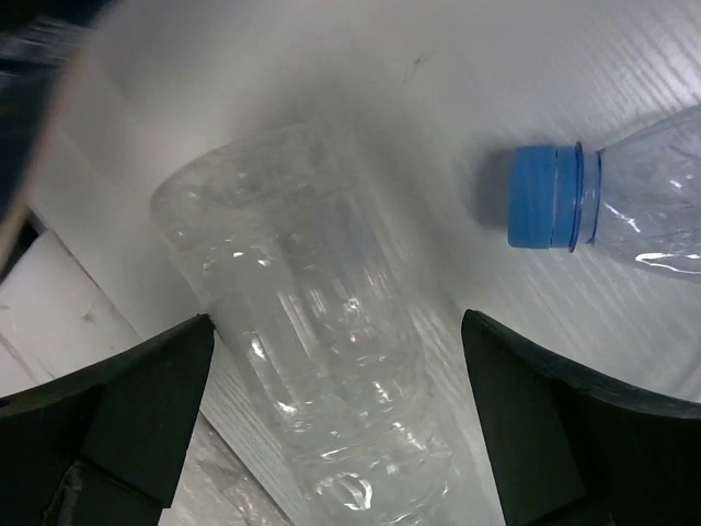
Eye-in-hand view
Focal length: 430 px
Check: the spot at (239, 469) nearer than 50 centimeters to camera? (yes/no) -> yes
what is distance of the spot at (449, 387) to the camera
Measure in centimeters. -> 18.0 centimeters
How far back from the lens is the spot at (608, 368)? Measure in centimeters. -> 15.8 centimeters
quick q: the spot at (607, 54) under 5 centimeters from the cam? (yes/no) -> no
